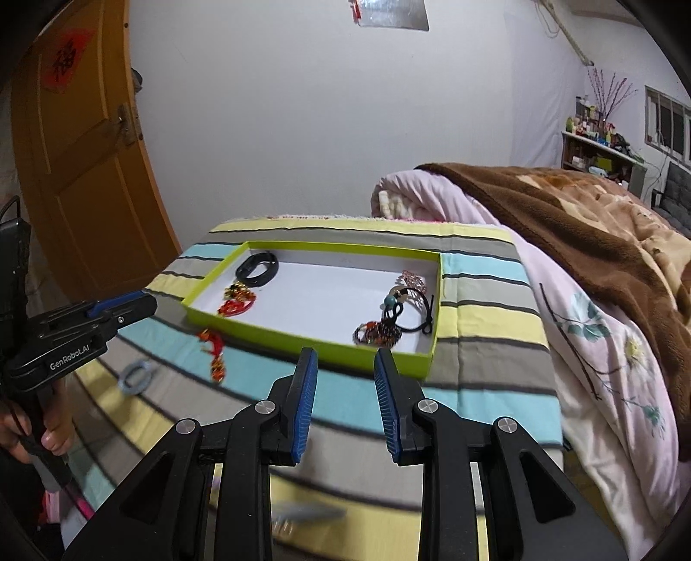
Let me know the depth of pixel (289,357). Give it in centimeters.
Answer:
24.2
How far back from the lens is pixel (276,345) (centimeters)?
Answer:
24.3
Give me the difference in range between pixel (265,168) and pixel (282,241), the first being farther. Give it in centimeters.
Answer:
81.4
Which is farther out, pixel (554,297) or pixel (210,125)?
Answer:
pixel (210,125)
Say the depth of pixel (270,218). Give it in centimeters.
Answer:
51.1
